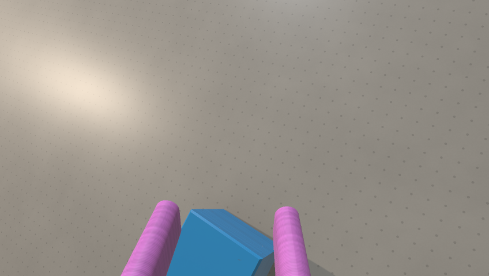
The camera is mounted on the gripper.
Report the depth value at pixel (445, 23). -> approximately 8.1 in
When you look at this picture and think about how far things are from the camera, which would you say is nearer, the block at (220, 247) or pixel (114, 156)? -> the block at (220, 247)
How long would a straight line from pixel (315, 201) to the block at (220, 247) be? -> approximately 3.2 in
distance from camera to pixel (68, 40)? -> approximately 13.8 in
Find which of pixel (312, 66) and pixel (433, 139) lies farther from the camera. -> pixel (312, 66)
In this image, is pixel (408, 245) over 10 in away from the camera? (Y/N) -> N
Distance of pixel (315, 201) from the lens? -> approximately 8.1 in
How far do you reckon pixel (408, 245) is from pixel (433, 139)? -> approximately 2.9 in
